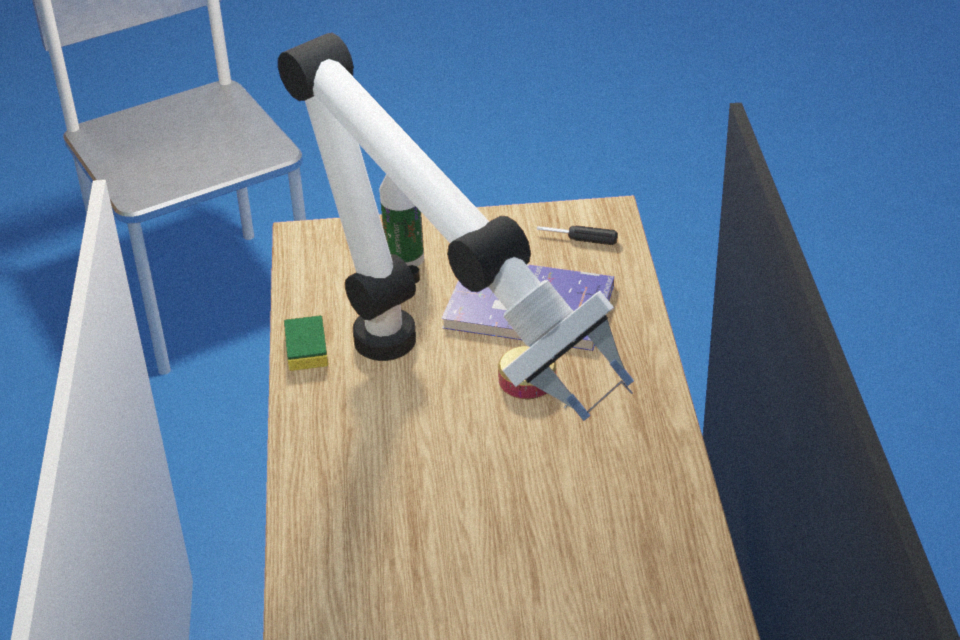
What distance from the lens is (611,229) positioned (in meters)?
2.557

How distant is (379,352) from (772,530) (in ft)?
2.289

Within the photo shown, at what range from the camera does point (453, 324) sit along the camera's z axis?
2404 millimetres

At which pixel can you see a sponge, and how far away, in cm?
(305, 343), 235.2 cm

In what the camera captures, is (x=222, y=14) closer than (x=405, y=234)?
No

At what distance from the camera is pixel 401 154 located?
205.4cm

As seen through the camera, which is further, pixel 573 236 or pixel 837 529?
pixel 573 236

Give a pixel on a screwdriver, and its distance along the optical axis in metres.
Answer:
(587, 234), 2.556 metres

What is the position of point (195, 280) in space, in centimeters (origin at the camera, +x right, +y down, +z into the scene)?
(-71.0, -9.9, 395.6)

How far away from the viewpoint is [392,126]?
6.837ft

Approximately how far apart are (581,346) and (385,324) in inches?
11.57

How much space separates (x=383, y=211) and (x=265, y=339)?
53.65 inches

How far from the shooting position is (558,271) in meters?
2.481

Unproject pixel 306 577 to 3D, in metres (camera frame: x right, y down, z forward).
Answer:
(-0.223, 0.331, 2.036)

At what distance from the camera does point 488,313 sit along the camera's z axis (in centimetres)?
240.6

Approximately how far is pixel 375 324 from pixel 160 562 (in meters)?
0.761

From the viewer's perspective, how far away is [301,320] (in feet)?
7.853

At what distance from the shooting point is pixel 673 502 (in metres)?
2.118

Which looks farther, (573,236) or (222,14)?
(222,14)
